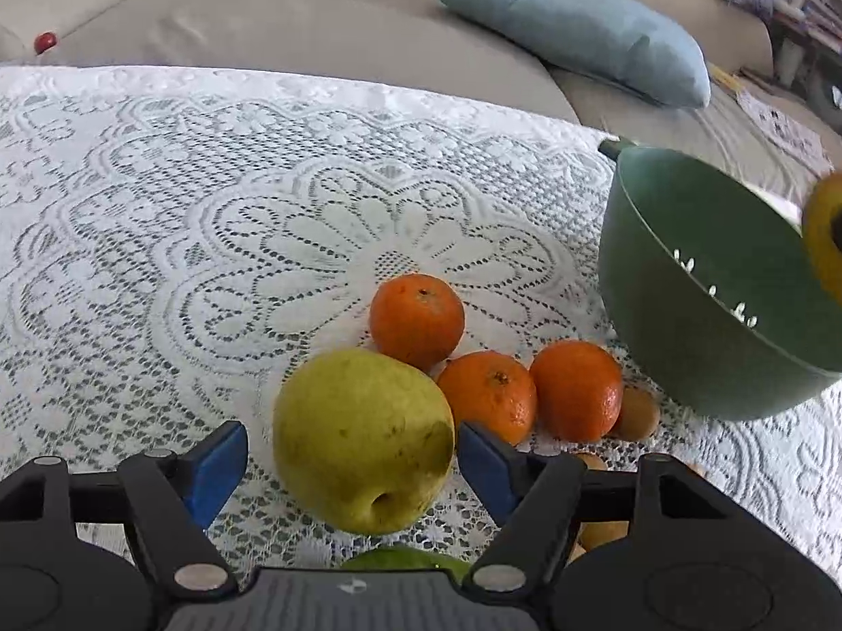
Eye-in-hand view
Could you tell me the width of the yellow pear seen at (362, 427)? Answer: Approx. 5.9 centimeters
